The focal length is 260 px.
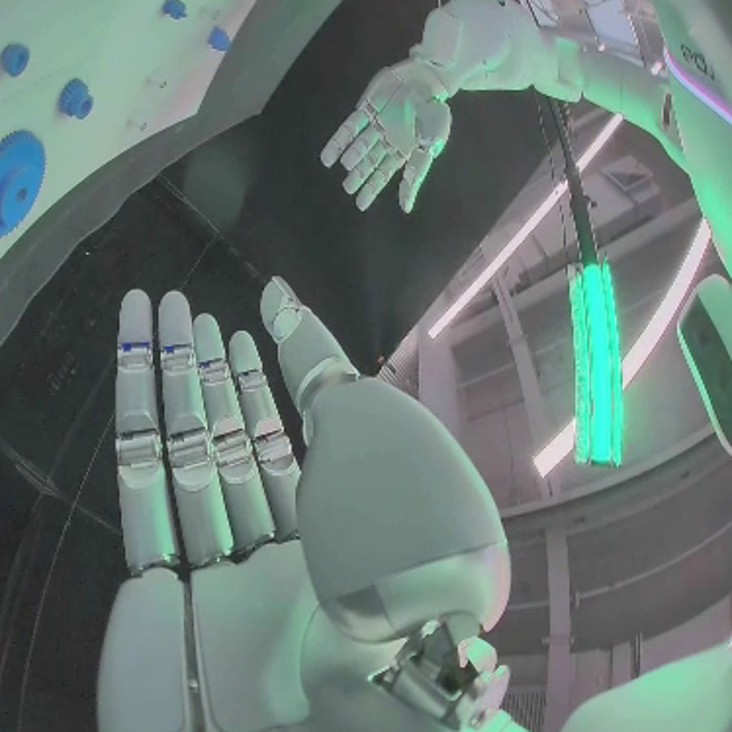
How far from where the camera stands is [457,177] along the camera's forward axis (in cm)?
106.2

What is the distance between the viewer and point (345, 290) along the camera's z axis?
118.6cm

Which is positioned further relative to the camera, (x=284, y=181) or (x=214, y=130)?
(x=284, y=181)

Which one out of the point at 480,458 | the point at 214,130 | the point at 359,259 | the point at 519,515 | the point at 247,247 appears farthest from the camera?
the point at 480,458

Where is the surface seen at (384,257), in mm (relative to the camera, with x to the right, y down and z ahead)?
(90, -394, 1167)

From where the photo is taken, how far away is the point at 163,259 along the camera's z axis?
62.1 cm

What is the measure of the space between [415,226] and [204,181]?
87.7 cm

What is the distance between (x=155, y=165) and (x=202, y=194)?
587mm

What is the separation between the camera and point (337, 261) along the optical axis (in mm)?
1095

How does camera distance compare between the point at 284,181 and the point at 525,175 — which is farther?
the point at 525,175

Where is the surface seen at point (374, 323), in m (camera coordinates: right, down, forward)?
(0.046, -0.172, 1.343)

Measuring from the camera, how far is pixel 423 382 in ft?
7.051

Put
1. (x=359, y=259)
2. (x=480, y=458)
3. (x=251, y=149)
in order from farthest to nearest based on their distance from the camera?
(x=480, y=458) → (x=359, y=259) → (x=251, y=149)

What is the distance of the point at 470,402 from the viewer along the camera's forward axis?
9.141ft

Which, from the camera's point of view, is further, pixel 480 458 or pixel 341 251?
pixel 480 458

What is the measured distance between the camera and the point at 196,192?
716 millimetres

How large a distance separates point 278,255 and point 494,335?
8.618ft

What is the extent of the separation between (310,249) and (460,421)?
2195mm

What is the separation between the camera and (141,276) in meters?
0.567

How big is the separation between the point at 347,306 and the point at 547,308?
8.497 feet

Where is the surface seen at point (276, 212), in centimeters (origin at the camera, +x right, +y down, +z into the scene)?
(-32.1, -46.8, 89.0)

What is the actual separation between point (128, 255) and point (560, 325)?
3.410m

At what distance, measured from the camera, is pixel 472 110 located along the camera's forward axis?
902mm
